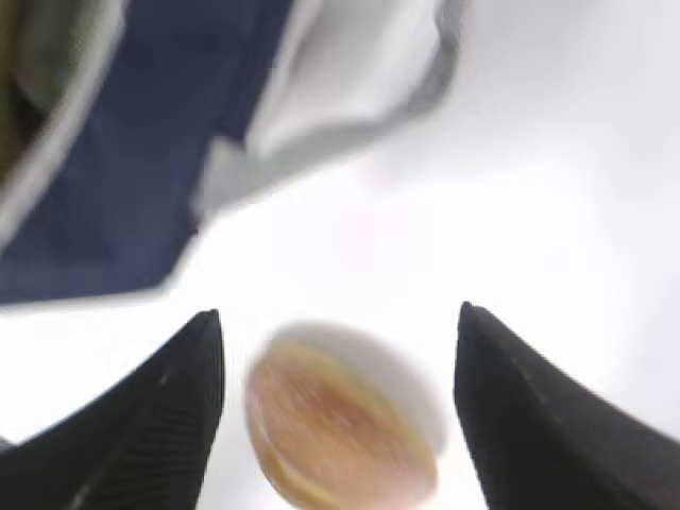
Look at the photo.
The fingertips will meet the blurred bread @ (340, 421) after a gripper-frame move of 3mm to the right, 115mm down and 96mm forward.
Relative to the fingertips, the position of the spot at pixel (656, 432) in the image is lower.
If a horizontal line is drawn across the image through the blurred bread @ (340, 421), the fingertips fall above it.
